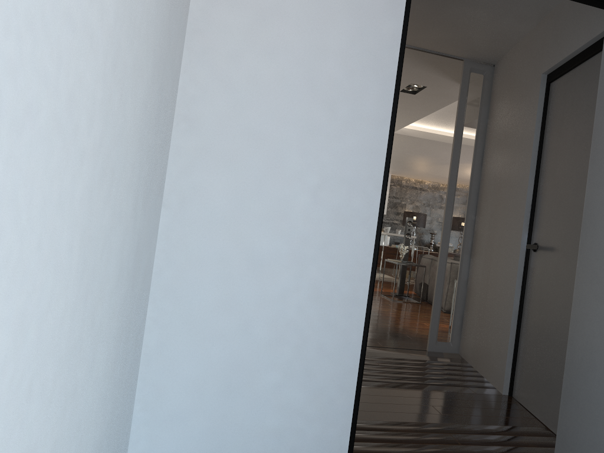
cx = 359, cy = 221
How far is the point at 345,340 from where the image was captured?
6.33ft

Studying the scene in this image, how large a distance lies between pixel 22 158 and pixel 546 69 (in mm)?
3302

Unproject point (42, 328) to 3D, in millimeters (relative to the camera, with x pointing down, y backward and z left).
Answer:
(143, -692, 422)

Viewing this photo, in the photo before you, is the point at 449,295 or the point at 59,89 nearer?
the point at 59,89

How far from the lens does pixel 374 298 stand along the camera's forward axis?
7.50 meters

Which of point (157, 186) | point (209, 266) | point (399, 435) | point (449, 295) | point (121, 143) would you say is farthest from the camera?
point (449, 295)

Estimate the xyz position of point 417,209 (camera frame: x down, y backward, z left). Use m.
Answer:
(-0.32, -13.68, -1.54)

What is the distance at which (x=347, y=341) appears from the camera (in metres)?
1.93

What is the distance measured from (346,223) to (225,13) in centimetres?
85

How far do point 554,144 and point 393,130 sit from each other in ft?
5.22

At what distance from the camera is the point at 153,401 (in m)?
1.76

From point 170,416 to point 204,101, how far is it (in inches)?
42.9

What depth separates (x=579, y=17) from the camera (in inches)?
116

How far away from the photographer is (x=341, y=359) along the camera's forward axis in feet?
6.32

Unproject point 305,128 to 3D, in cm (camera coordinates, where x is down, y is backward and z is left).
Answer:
(-34, -189, 20)

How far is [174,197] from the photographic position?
1.78 metres

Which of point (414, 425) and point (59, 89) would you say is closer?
point (59, 89)

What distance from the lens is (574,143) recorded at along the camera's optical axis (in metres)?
2.91

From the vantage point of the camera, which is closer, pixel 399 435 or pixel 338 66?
pixel 338 66

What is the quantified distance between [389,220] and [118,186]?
1251 cm

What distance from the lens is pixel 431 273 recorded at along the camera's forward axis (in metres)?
7.65

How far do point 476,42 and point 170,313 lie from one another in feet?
10.6

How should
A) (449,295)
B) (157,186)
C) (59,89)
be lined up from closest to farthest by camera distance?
(59,89)
(157,186)
(449,295)
